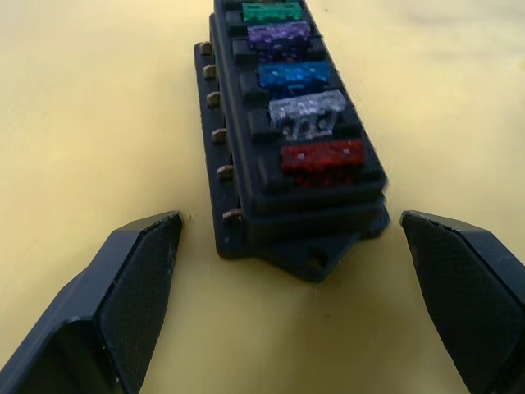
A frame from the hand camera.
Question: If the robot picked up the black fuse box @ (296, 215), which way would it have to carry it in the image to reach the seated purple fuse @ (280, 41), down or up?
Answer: up

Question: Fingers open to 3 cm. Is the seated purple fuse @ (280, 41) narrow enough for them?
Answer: yes

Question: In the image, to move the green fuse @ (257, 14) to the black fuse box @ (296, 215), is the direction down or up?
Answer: down

